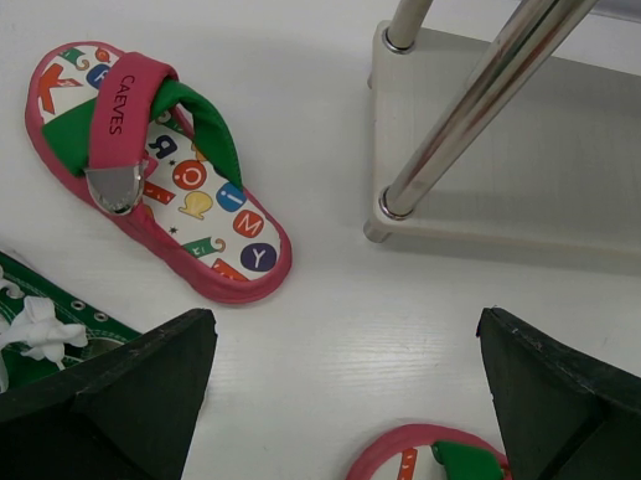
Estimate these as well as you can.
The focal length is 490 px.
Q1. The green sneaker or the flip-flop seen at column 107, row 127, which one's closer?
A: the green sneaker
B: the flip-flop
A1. A

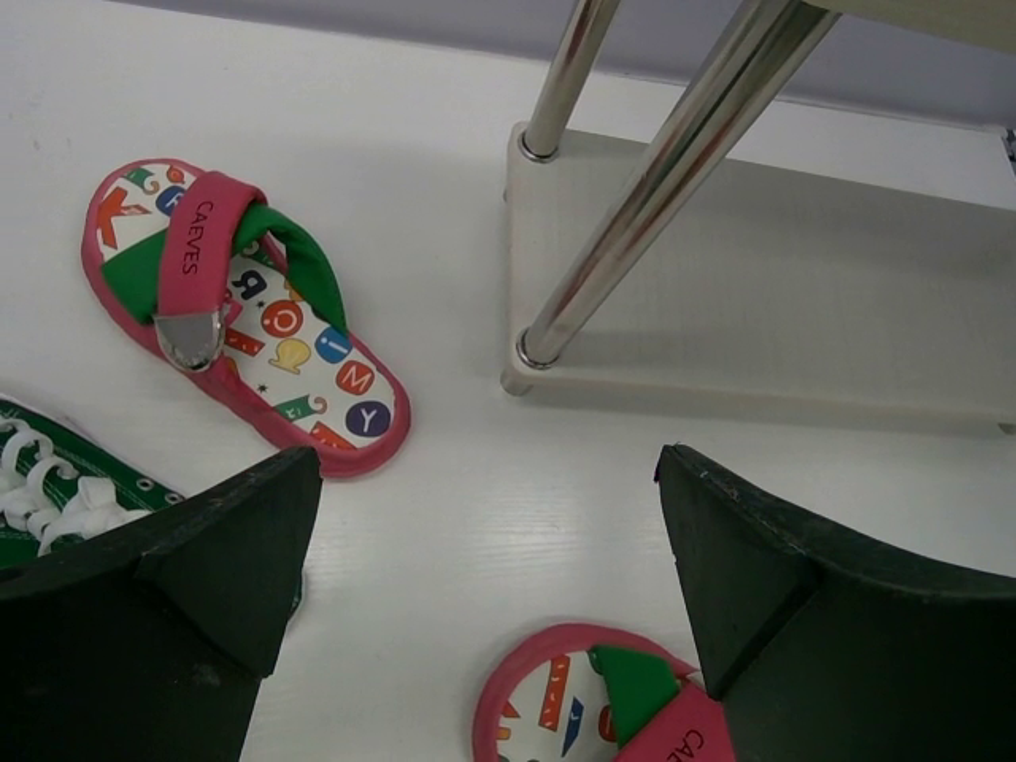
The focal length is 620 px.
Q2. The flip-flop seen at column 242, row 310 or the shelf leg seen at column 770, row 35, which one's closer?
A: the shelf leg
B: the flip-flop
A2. A

